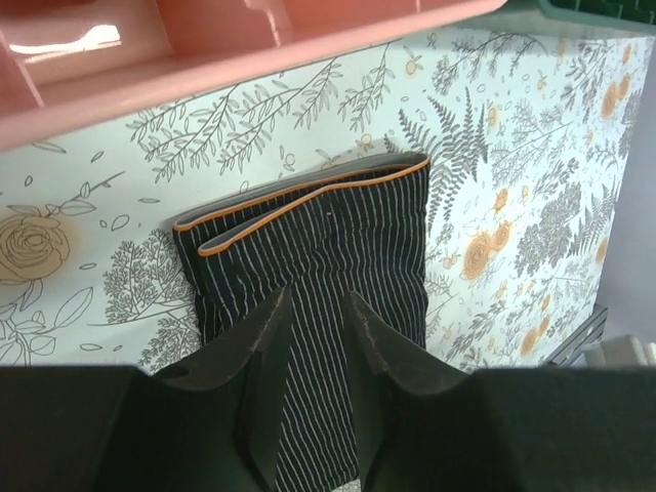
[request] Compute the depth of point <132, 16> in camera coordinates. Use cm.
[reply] ~14.9 cm
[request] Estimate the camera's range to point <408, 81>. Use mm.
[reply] ~252 mm
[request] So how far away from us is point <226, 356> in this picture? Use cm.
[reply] ~8.5 cm
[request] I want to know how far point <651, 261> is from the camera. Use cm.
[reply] ~61.4 cm
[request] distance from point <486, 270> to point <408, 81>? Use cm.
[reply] ~21.0 cm
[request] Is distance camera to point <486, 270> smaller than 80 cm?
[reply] yes
